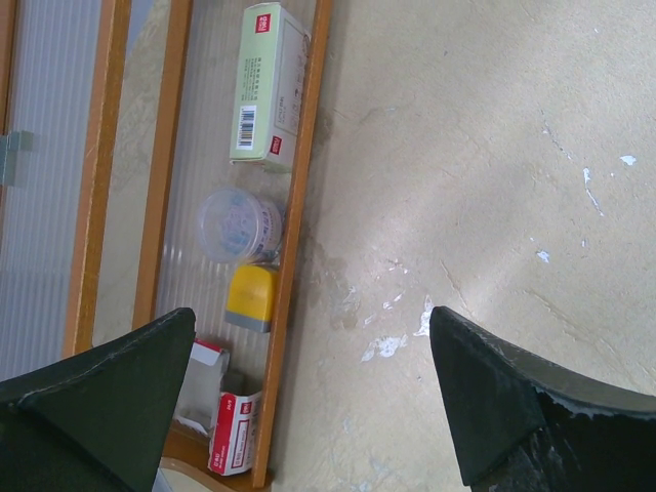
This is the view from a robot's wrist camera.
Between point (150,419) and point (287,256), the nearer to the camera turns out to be point (150,419).
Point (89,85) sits 22cm from the camera.
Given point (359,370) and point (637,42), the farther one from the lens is point (359,370).
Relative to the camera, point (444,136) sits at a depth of 28cm.
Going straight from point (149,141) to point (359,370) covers 34cm.
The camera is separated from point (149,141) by 44cm.
